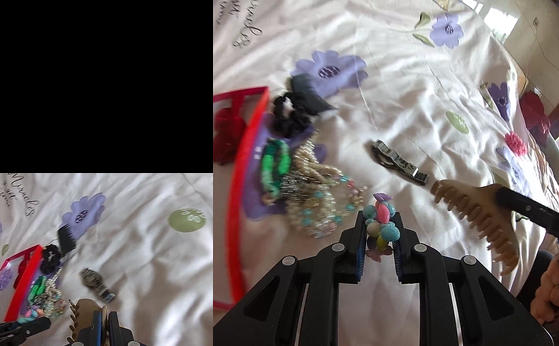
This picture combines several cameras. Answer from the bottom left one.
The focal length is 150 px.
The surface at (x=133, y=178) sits 39 cm from the camera.
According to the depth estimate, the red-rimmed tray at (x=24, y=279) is 33 cm from the camera.
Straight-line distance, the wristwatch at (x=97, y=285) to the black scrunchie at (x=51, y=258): 19 cm.
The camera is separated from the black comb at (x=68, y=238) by 41 cm.
